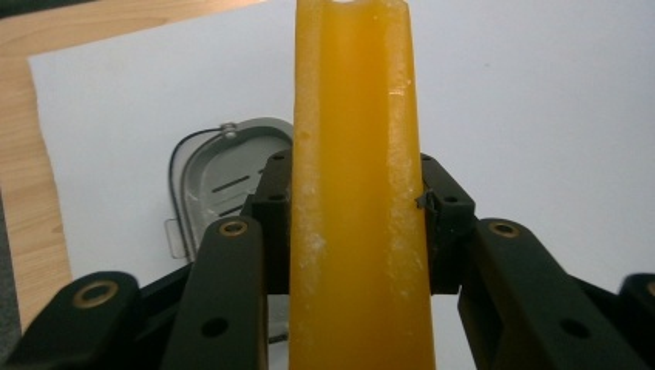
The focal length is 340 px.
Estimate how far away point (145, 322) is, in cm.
6.4
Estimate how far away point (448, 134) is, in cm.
27.5
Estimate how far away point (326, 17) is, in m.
0.091
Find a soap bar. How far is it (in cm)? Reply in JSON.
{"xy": [360, 321], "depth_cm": 7.4}
